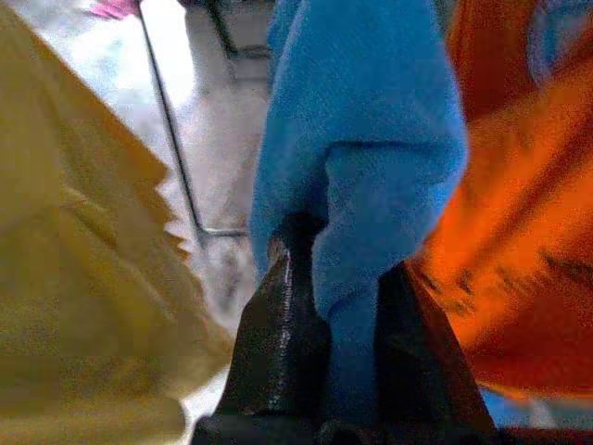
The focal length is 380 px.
From the surface at (256, 203) to the surface at (296, 45) it is 5 cm.
In camera coordinates, the surface at (440, 334) has a depth of 6 cm.
As far as I can tell, the blue garment seen at (371, 139) is 6 cm from the camera.
The surface at (313, 24) sits 6 cm from the camera.
